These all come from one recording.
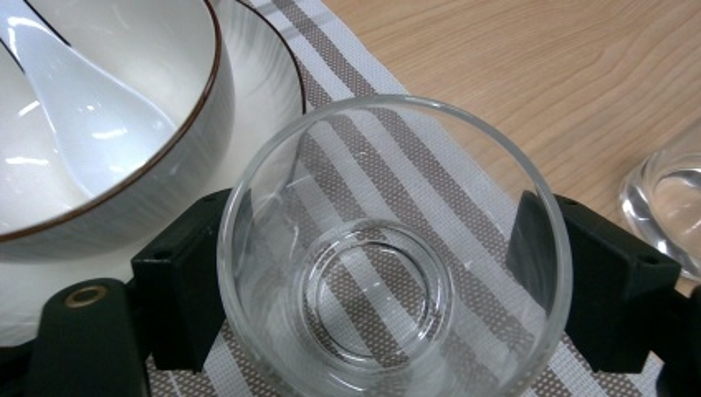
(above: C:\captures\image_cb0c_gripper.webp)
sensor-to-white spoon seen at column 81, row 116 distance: 14 centimetres
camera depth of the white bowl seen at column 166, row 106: 16 centimetres
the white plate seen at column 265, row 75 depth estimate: 18 centimetres
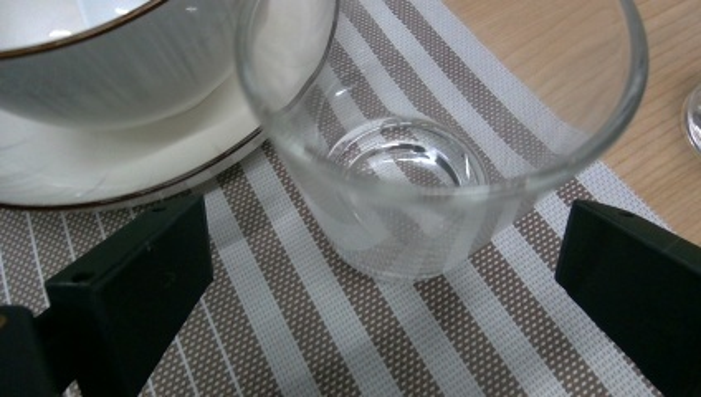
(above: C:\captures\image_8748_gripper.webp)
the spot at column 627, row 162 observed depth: 15 centimetres
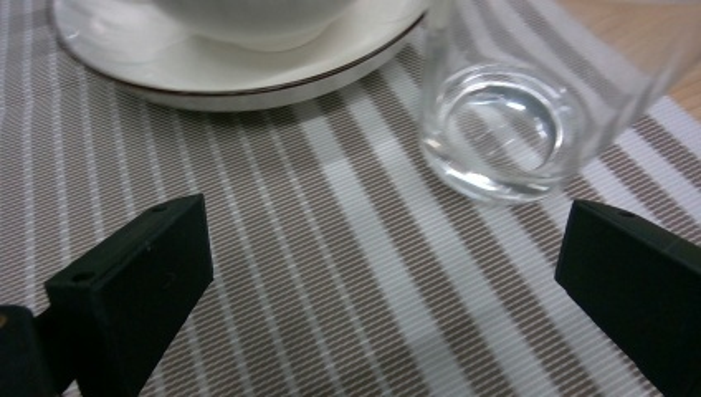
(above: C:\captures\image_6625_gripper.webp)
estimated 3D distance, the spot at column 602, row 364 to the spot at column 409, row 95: 12 centimetres
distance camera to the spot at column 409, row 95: 16 centimetres
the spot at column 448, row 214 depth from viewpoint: 13 centimetres
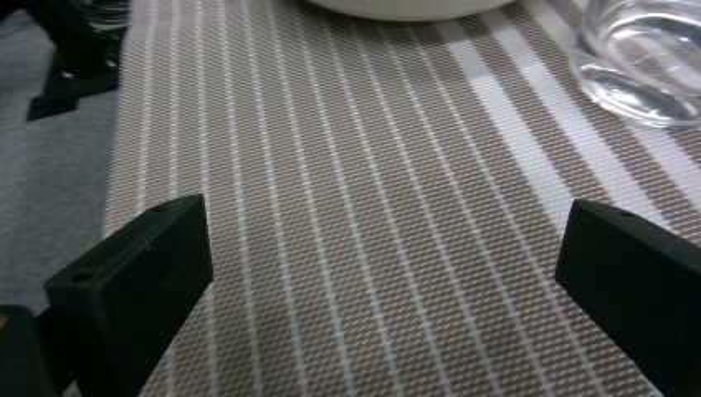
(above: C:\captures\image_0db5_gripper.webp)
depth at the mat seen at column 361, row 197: 13 centimetres
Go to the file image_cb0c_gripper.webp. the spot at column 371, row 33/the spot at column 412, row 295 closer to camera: the spot at column 412, row 295
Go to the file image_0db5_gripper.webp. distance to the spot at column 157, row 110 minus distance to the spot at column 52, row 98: -89 centimetres
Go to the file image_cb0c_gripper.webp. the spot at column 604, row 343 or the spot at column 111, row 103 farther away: the spot at column 111, row 103
